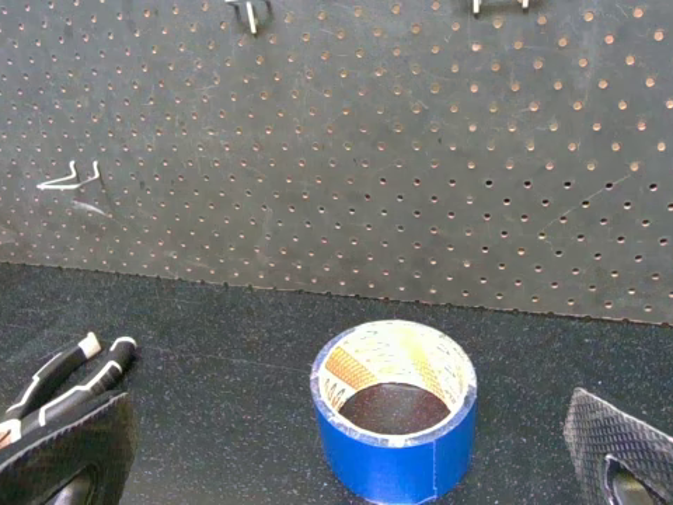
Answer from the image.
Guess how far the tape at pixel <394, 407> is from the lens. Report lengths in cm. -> 29.0
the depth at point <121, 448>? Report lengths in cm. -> 9.2
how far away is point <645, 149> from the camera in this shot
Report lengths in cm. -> 29.1
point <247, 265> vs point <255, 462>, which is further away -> point <247, 265>
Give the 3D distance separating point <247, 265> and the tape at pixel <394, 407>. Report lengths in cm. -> 19.9
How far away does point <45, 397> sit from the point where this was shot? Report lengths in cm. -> 32.7
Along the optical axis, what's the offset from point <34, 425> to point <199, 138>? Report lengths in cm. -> 9.4
